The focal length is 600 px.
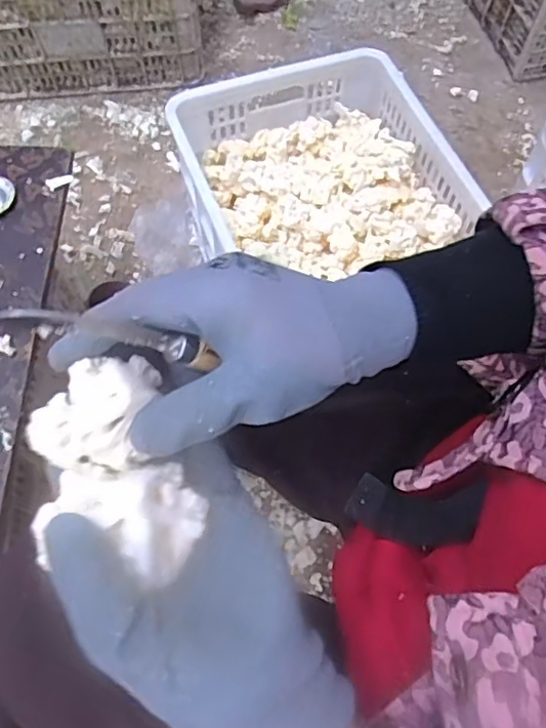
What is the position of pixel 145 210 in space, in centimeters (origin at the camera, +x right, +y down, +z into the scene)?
(-23.5, -28.8, 108.6)

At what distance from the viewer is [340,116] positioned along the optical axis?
0.967m

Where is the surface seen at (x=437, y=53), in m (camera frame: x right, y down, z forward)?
(0.389, -0.729, 1.307)

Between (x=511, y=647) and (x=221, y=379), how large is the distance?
159 millimetres

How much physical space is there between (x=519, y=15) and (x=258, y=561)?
52.54 inches

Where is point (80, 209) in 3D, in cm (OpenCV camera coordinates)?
(-37.4, -30.3, 113.9)

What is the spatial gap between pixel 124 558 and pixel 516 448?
0.191 meters

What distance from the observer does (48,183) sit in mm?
791

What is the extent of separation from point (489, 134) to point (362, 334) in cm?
112.2

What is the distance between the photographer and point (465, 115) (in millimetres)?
1231

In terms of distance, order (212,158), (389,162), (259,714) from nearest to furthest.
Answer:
(259,714), (389,162), (212,158)

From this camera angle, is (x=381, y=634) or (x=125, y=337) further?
(x=381, y=634)

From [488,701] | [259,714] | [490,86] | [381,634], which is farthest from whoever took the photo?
[490,86]

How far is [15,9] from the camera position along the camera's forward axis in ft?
3.468

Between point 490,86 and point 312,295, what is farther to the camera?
point 490,86

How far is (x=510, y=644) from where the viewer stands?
0.247 metres

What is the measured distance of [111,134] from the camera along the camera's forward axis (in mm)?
1206

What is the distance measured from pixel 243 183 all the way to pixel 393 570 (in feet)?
2.156

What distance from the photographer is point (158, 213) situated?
1087 mm

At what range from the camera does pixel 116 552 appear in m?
0.273

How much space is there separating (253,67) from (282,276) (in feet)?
3.935

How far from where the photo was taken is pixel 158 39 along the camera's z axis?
1.148 metres

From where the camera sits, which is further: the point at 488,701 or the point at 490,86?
the point at 490,86
